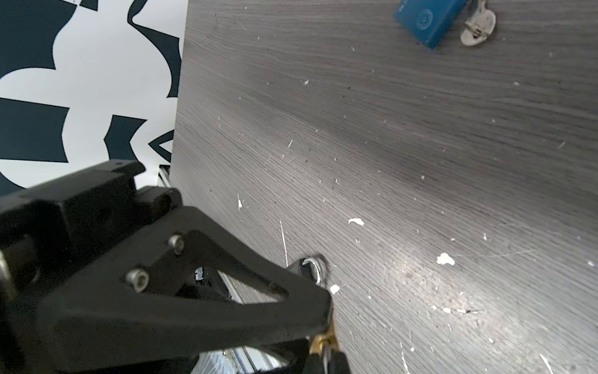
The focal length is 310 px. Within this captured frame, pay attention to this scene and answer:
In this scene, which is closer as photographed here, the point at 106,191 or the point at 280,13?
the point at 106,191

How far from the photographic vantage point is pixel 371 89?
0.747 feet

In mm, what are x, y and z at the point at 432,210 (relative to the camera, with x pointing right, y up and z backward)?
(84, -14, -185)

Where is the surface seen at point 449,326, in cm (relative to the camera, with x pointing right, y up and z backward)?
(9.1, -7.8, -17.5)

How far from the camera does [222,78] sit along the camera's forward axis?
45.1cm

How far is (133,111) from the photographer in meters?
0.665

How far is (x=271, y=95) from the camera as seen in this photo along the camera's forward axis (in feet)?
1.129

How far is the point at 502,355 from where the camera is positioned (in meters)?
0.151

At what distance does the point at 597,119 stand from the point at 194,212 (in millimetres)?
180

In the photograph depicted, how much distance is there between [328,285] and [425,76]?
17.2 cm

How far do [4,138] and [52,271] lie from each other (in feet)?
2.110

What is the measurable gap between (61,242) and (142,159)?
0.660m

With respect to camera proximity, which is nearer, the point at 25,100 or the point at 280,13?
the point at 280,13

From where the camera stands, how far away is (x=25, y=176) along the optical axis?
61.4 centimetres

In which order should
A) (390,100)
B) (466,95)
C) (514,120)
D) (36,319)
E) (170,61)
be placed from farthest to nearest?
(170,61) → (390,100) → (466,95) → (514,120) → (36,319)

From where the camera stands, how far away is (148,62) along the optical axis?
25.43 inches

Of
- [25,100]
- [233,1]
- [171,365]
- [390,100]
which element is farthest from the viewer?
[25,100]

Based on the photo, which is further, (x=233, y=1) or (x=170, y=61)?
(x=170, y=61)

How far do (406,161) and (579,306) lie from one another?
0.114 m

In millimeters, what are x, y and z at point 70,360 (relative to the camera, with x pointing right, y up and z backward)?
(-63, -45, -91)

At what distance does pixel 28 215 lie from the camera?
3.96 inches

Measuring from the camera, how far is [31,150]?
1.979 feet

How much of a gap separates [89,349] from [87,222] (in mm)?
39
